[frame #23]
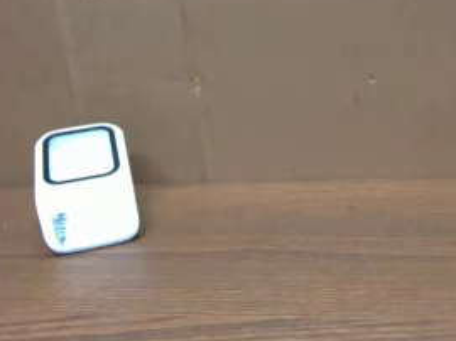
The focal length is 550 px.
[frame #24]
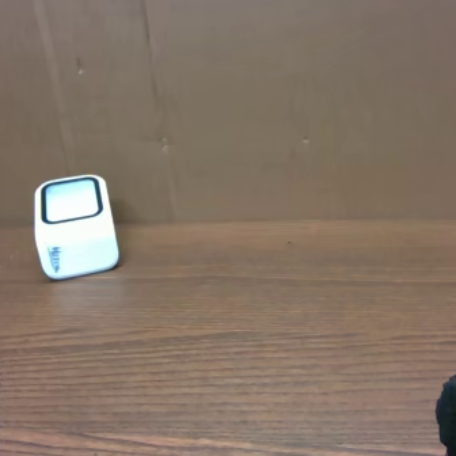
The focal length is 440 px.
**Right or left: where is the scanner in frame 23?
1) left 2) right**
1

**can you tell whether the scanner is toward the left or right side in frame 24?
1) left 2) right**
1

